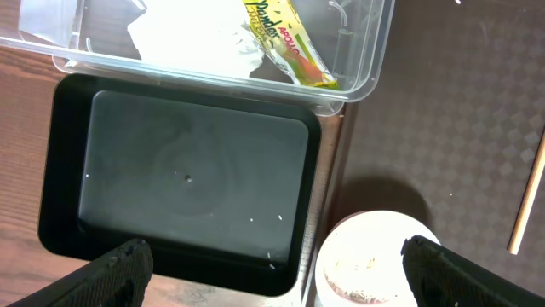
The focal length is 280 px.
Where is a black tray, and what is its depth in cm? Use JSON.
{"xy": [180, 167], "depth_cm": 31.0}
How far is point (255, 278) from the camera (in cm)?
29.4
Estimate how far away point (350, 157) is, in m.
0.296
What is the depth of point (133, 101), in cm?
31.1
